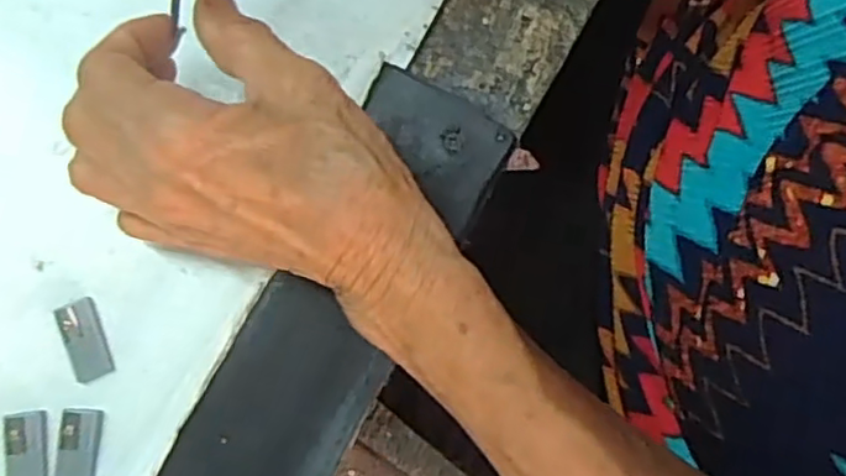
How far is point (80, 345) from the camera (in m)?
0.27
